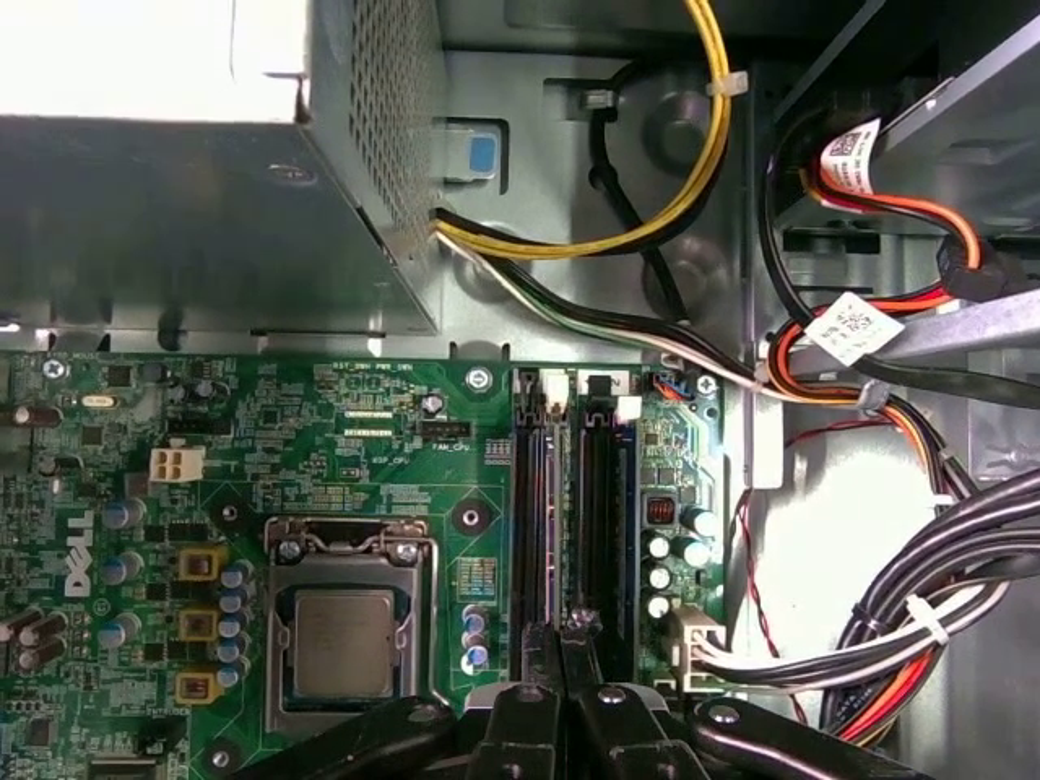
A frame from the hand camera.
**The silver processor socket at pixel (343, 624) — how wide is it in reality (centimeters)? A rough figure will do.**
3 centimetres.

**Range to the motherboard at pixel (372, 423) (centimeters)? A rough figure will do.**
20 centimetres.

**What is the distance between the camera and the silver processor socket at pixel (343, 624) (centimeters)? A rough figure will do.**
19 centimetres.

